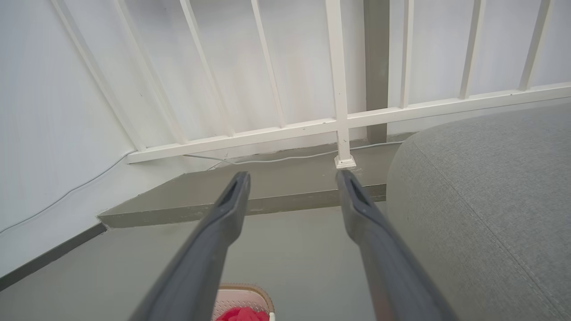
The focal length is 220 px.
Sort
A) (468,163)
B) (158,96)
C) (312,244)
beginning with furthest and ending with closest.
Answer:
(158,96)
(312,244)
(468,163)

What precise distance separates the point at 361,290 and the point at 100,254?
2.922ft

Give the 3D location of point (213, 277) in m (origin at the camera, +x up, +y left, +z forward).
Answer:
(-0.036, 0.022, 0.067)

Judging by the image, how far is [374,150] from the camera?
33.59 inches

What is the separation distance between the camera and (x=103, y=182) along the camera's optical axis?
2.736ft

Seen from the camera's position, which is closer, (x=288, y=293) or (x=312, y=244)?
(x=288, y=293)

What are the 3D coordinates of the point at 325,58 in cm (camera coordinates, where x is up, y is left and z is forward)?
(39.7, -15.6, 85.5)

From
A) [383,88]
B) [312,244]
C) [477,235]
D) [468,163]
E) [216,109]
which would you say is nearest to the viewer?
[477,235]

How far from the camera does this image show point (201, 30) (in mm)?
828

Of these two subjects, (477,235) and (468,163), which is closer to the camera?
(477,235)

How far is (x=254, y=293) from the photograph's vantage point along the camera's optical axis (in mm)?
398

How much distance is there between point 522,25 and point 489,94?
0.733 ft

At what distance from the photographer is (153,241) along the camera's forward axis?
770 mm

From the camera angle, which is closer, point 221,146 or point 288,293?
point 288,293

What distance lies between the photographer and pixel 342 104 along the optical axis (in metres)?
0.69

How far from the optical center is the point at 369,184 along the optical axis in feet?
2.25

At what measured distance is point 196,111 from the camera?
3.224ft

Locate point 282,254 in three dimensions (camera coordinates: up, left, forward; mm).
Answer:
(-268, 8, 615)

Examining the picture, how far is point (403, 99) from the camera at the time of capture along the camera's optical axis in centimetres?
68.1

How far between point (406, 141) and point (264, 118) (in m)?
0.67

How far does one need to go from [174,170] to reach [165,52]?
495 millimetres

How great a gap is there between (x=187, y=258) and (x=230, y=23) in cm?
94.3

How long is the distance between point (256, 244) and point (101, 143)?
0.69 metres
